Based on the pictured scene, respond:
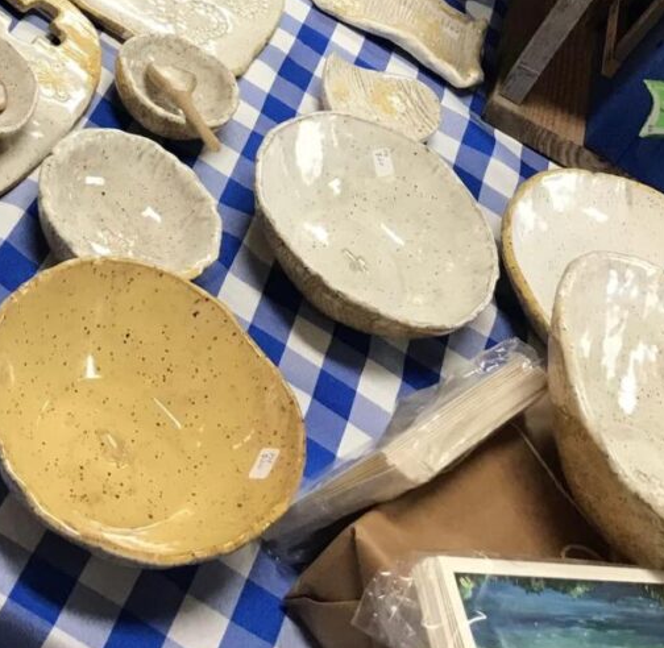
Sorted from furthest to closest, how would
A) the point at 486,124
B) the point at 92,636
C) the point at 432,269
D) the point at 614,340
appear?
the point at 486,124
the point at 432,269
the point at 614,340
the point at 92,636

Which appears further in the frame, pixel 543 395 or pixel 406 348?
pixel 406 348

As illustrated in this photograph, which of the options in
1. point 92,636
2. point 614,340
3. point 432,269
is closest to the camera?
point 92,636

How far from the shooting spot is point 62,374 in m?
0.89

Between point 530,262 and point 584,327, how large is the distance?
0.28 meters

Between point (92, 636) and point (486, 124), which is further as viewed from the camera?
point (486, 124)

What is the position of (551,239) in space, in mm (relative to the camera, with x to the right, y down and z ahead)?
(257, -102, 1254)

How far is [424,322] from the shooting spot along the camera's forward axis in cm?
107

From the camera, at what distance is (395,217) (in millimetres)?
1180

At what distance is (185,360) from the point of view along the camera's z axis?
93 cm

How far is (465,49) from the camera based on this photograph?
58.3 inches

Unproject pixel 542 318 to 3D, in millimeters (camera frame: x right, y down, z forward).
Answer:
(225, -8, 1153)

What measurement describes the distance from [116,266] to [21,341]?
0.35 feet

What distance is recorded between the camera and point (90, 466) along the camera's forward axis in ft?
2.84

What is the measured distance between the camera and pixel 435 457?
0.82 metres

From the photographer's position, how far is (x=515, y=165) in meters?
1.39

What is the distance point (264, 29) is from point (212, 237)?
0.39 metres

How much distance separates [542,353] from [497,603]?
0.45 meters

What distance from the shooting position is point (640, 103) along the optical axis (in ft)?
4.50

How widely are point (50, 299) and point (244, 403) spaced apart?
0.62 ft

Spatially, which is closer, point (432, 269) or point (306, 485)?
point (306, 485)

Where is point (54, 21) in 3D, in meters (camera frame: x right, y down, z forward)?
(-0.31, -0.34, 1.14)

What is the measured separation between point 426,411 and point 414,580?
0.15m
